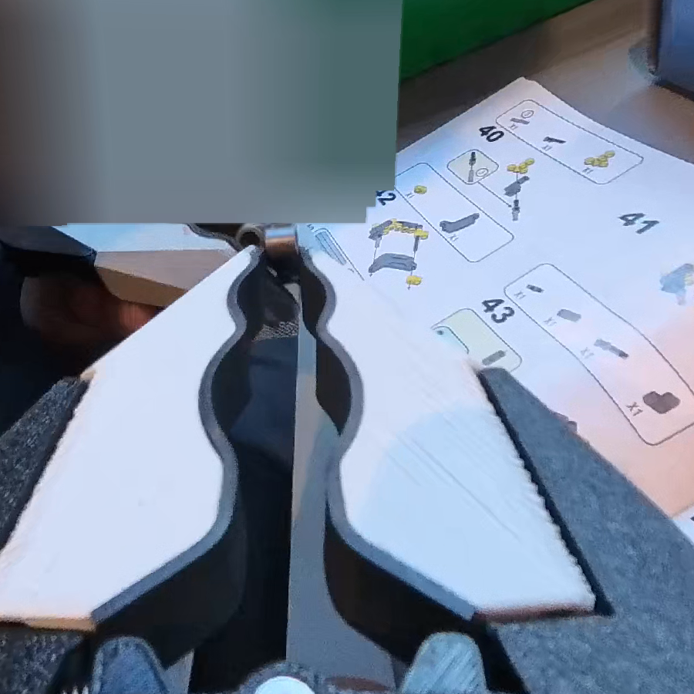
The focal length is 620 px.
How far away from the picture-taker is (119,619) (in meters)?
0.063

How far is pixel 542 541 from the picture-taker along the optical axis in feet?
0.244

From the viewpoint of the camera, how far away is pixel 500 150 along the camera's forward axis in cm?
26.6

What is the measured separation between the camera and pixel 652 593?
0.071 meters

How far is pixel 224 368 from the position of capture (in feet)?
0.323

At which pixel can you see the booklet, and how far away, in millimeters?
(672, 298), 191 millimeters

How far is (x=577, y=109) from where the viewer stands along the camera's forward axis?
0.272 meters

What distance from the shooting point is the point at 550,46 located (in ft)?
0.976

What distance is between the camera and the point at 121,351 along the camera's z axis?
3.88 inches

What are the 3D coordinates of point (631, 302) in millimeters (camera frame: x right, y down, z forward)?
(83, -15, 195)
